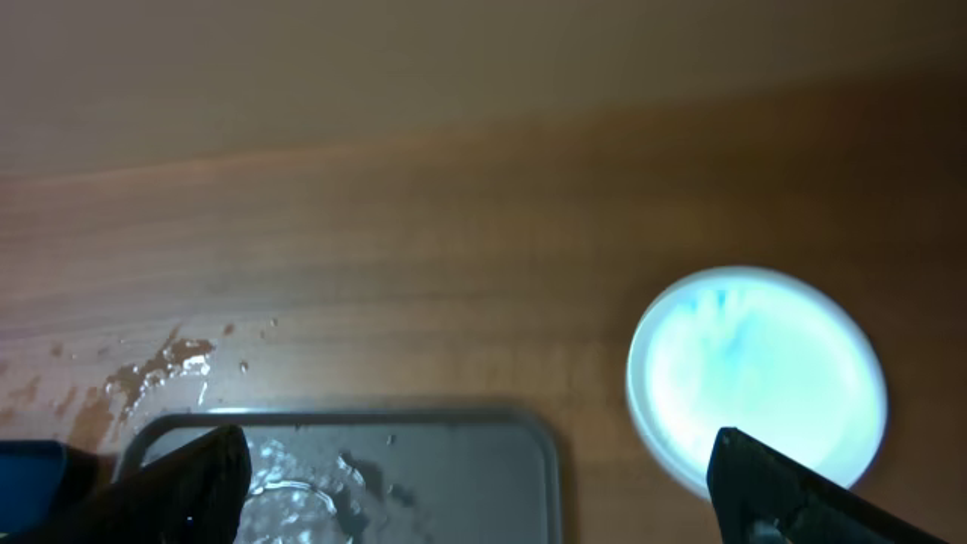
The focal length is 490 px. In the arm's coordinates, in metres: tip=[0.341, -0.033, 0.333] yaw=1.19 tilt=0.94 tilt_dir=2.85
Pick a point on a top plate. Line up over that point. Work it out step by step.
Top plate: at (753, 361)
Going straight down, the gripper lands at: (529, 517)
Gap right in the image ~ 0.193 m
Gap up in the image ~ 0.117 m
Image right, in the arm's axes = (cos(yaw), sin(yaw)) = (cos(1.19), sin(1.19)) = (0.372, 0.928)
Image up, in the arm's axes = (-sin(yaw), cos(yaw)) = (-0.928, 0.372)
Move = gap right * image right + gap up * image up = 0.193 * (0.372, 0.928) + 0.117 * (-0.928, 0.372) = (-0.037, 0.223) m
Goal = tip + move = (0.341, -0.033) + (-0.037, 0.223) = (0.304, 0.190) m
Distance to move = sqrt((-0.037)**2 + 0.223**2) = 0.226 m
Lined up to begin with (within 0.02 m)? 0.226 >= 0.02, so no
